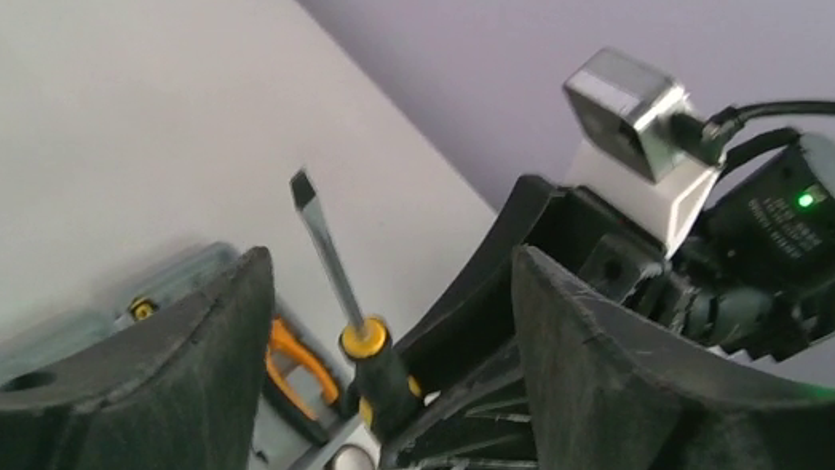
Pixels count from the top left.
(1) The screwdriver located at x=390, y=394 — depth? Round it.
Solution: ~0.22 m
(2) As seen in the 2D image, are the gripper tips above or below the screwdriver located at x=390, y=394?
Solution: above
